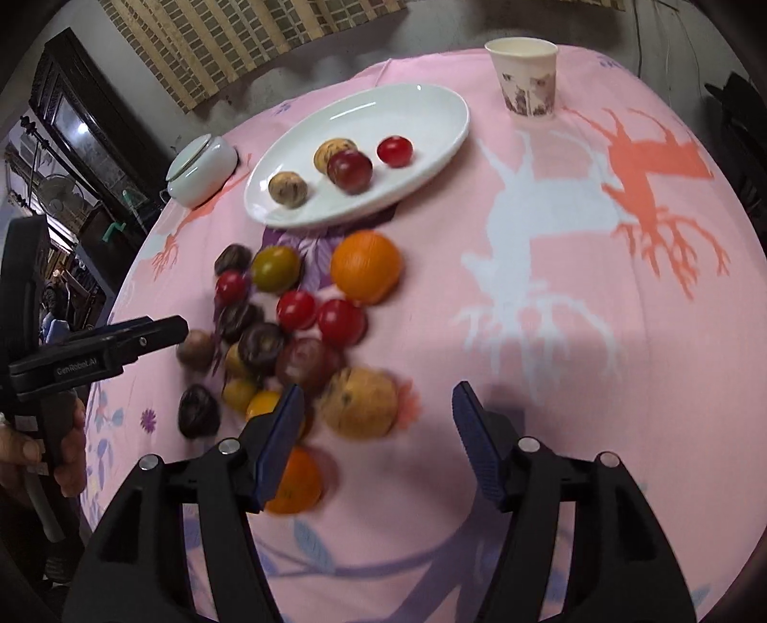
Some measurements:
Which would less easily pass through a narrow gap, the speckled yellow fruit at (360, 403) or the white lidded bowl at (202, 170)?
the white lidded bowl

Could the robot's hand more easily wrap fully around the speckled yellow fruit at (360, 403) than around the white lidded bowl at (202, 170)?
yes

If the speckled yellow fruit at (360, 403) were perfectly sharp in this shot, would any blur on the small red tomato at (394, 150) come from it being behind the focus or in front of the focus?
behind the focus

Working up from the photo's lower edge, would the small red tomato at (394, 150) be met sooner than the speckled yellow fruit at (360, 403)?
no

